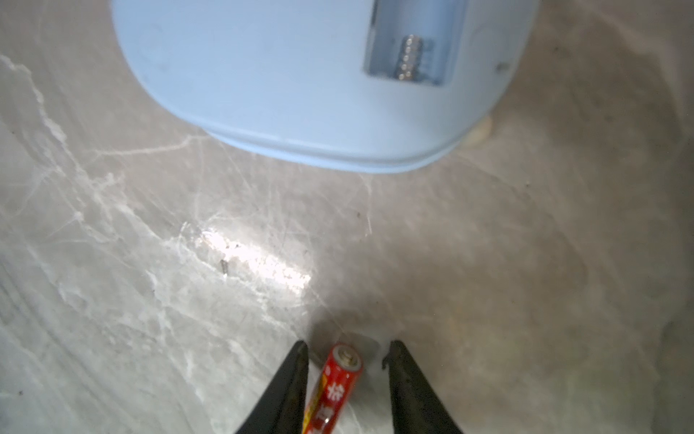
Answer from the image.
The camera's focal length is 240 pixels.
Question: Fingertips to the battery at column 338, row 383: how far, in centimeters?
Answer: roughly 0.9 centimeters

